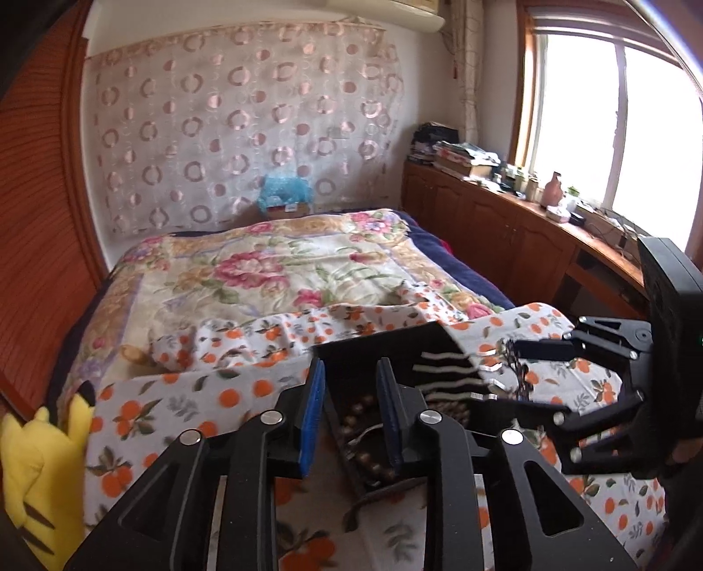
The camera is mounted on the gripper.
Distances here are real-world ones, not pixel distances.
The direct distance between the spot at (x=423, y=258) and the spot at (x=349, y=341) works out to 93.7 centimetres.
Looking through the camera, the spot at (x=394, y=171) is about 200.3 centimetres away.
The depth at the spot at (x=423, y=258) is 108.9 centimetres.
